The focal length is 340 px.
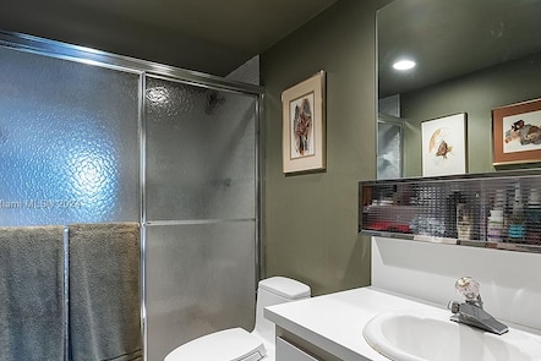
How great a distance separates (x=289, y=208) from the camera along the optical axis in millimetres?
2256

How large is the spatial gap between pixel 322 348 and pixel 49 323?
1546 millimetres

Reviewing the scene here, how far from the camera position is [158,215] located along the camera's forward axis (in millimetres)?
2202

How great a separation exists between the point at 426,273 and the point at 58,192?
187cm

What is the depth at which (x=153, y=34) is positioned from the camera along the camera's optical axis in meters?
2.47

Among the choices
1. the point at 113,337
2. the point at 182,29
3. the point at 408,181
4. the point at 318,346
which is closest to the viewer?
the point at 318,346

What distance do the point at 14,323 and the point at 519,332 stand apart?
217 centimetres

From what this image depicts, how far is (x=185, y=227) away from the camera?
2280mm

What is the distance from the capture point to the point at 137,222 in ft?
7.01

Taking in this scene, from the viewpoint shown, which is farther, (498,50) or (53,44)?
(53,44)

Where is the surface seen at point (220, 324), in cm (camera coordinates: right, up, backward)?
(-33, -100, -235)

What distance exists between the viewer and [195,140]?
235 centimetres

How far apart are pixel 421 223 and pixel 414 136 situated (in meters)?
0.38

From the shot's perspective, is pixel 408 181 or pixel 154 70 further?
pixel 154 70

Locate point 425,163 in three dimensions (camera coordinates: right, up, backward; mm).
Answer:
(631, 69, -1315)

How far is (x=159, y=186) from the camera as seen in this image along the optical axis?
2.21 meters

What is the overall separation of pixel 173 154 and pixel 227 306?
1084 mm

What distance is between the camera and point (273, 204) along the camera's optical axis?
2432 mm

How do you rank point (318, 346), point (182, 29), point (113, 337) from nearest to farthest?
point (318, 346) → point (113, 337) → point (182, 29)

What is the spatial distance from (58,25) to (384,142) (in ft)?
7.18

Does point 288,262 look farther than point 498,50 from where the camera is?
Yes

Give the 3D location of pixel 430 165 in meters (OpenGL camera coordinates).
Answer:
(0.64, 0.06, -1.29)

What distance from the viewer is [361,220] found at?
153cm
